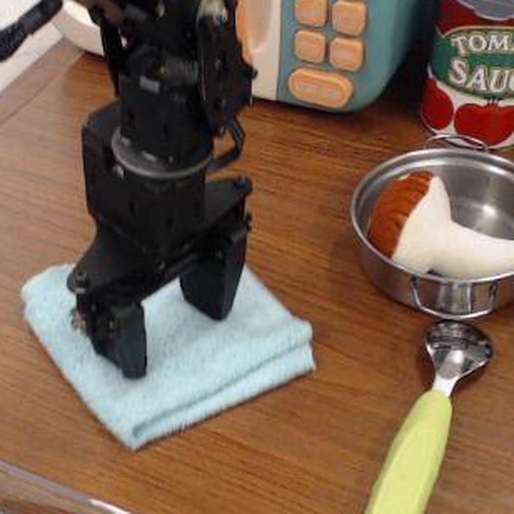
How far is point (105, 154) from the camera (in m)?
0.401
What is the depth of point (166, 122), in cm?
37.3
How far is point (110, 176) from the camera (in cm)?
40.7
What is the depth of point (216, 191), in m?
0.448
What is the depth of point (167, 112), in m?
0.370
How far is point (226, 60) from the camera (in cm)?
36.6
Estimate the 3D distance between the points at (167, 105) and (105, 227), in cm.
7.7
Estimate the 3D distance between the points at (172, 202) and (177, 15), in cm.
9.2
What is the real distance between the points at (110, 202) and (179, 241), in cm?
3.2
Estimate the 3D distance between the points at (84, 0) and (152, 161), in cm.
8.1
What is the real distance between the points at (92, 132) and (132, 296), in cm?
7.0
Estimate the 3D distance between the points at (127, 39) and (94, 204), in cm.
7.5
